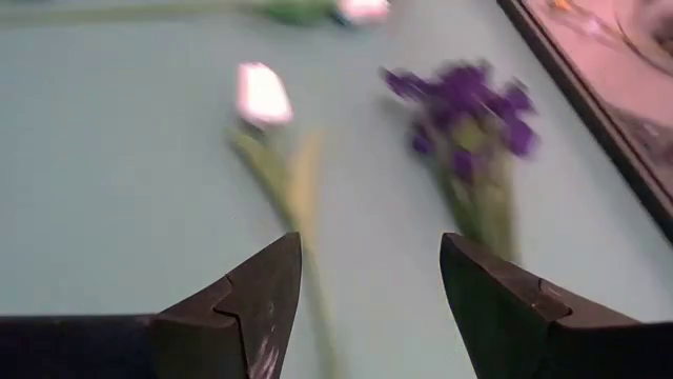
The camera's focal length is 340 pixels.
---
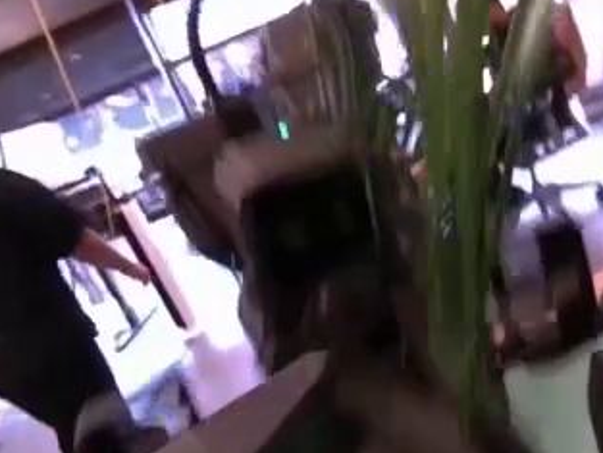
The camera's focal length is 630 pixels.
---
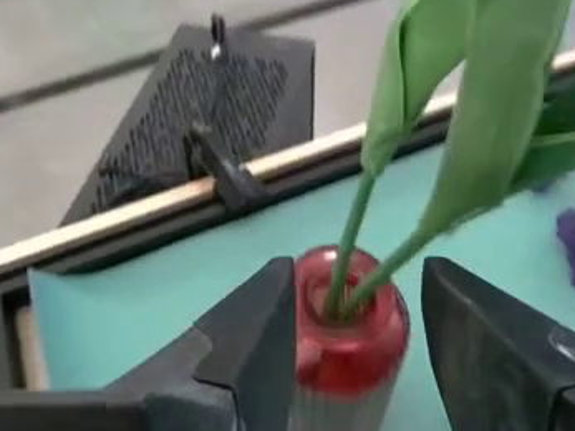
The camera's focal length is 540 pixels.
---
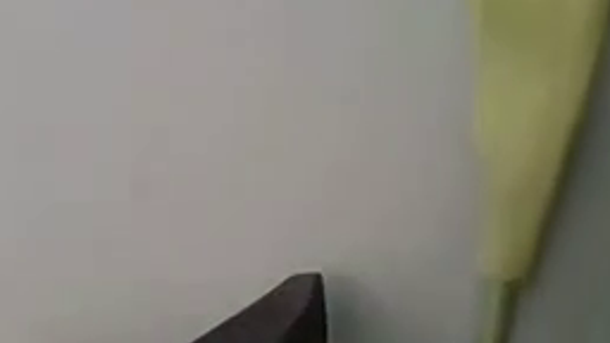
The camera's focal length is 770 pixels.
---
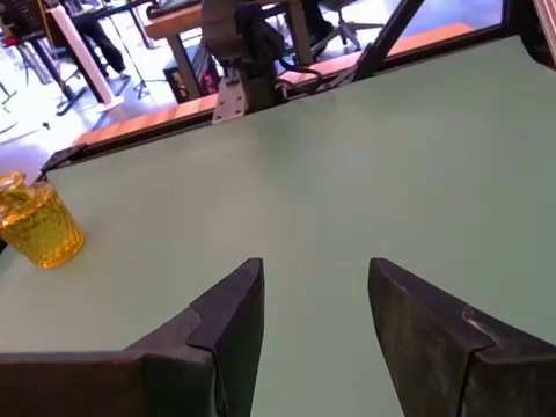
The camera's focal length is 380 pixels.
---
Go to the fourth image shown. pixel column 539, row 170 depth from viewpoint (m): 0.106
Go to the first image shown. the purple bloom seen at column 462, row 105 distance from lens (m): 0.239
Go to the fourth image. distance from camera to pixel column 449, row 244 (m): 0.107
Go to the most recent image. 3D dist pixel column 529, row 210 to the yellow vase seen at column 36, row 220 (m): 0.461
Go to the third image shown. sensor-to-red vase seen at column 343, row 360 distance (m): 0.161
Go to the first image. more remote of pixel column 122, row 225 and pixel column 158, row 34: pixel column 158, row 34
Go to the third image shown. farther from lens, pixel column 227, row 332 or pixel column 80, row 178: pixel column 80, row 178
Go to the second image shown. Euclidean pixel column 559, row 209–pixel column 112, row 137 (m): 2.771
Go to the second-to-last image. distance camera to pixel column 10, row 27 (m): 0.127
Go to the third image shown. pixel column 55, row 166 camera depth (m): 1.490
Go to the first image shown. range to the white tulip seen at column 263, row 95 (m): 0.238
